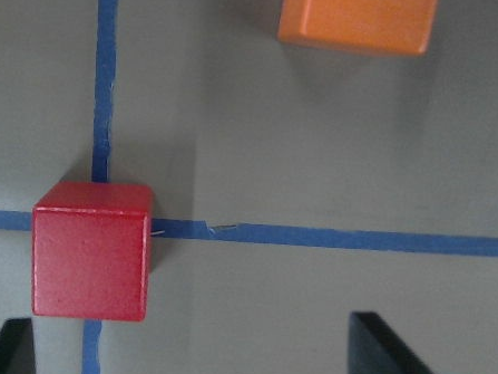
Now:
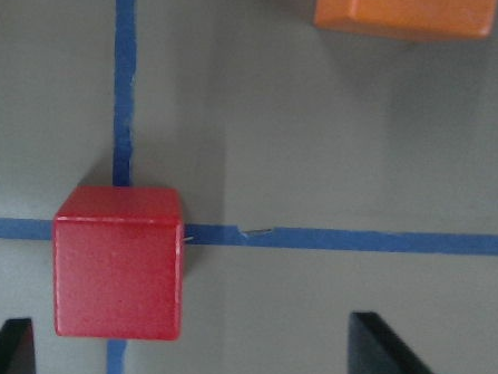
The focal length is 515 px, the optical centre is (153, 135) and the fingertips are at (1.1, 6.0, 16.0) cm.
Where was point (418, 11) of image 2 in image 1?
[361, 30]
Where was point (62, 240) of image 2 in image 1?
[41, 228]
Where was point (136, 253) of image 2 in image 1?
[107, 241]
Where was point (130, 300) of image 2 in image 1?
[101, 284]
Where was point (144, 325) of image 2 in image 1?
[112, 307]
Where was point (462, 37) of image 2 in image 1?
[402, 53]
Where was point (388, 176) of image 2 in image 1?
[343, 179]
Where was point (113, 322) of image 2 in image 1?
[84, 303]
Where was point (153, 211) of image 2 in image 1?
[124, 204]
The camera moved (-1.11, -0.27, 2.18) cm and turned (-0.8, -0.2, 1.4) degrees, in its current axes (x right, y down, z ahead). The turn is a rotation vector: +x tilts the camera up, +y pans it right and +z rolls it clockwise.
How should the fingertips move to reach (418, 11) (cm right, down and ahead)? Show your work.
In image 1: (361, 30)
Lens distortion: small
With the camera's turn undone = (361, 30) rotated by (0.8, 0.2, -1.4) degrees = (361, 17)
Shift in x = 361 − 418 = -57 px
Pixels from centre = 361 − 153 = 208 px
Depth = (focal length × move right − pixels from centre × move ahead) / shift = (515 × (-1.11) − 208 × 2.18) / (-57) = (-571.65 − 453.44) / (-57) = -1025.09 / (-57) = 18.0 cm
Right of the camera = (x − centre x) × depth / focal length = (418 − 153) × 18.0 / 515 = 9.3 cm
Down from the camera = (y − centre y) × depth / focal length = (11 − 135) × 18.0 / 515 = -4.3 cm
From the fingertips = (right, down, depth) − fingertips = (9.3, -4.3, 18.0) − (1.1, 6.0, 16.0) = (8.2, -10.3, 2.0) cm
Between the fingers? no
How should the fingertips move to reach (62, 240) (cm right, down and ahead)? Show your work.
In image 1: (41, 228)
Lens distortion: small
With the camera's turn undone = (41, 228) rotated by (0.8, 0.2, -1.4) degrees = (45, 223)
Shift in x = 45 − 62 = -17 px
Pixels from centre = 45 − 153 = -108 px
Depth = (focal length × move right − pixels from centre × move ahead) / shift = (515 × (-1.11) − (-108) × 2.18) / (-17) = (-571.65 − (-235.44)) / (-17) = -336.21 / (-17) = 19.8 cm
Right of the camera = (x − centre x) × depth / focal length = (62 − 153) × 19.8 / 515 = -3.5 cm
Down from the camera = (y − centre y) × depth / focal length = (240 − 135) × 19.8 / 515 = 4.0 cm
From the fingertips = (right, down, depth) − fingertips = (-3.5, 4.0, 19.8) − (1.1, 6.0, 16.0) = (-4.6, -2.0, 3.8) cm
Between the fingers? no
